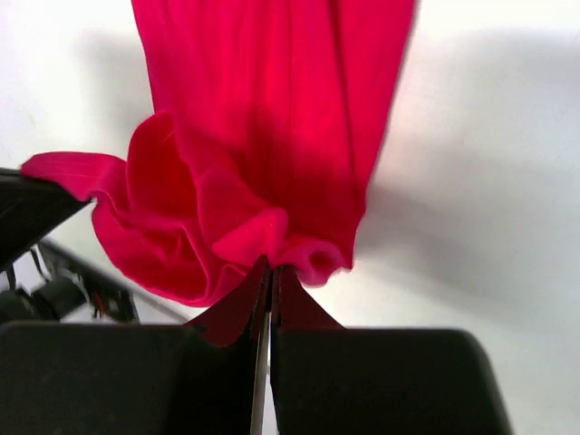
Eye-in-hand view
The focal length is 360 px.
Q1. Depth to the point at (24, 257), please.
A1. Approx. 63.7 centimeters.

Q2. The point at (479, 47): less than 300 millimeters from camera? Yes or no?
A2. Yes.

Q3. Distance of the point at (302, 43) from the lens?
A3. Approx. 19.7 centimeters.

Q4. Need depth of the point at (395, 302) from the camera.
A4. Approx. 27.1 centimeters.

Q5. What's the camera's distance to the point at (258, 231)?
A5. Approx. 16.4 centimeters.

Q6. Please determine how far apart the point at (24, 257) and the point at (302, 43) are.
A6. Approx. 67.8 centimeters.

